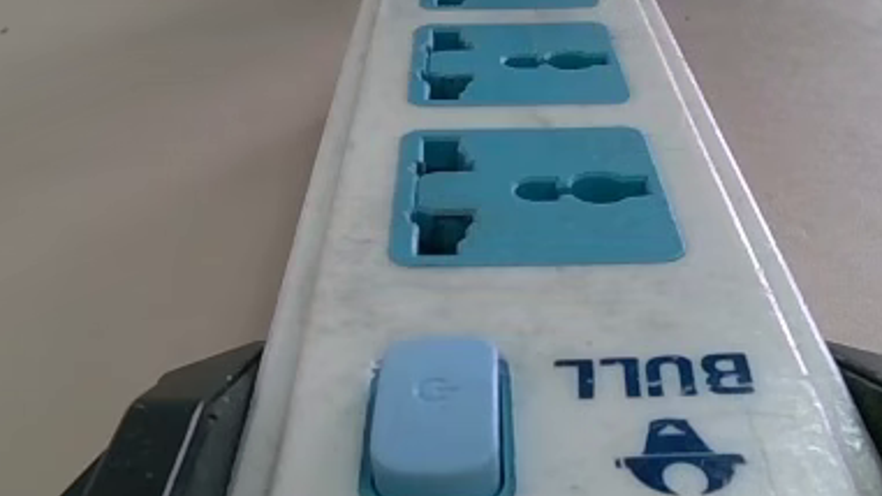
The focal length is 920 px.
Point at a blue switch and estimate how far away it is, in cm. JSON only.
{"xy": [438, 425], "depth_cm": 7.4}
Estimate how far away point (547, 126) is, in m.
0.127
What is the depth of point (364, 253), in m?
0.102
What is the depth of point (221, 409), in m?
0.081
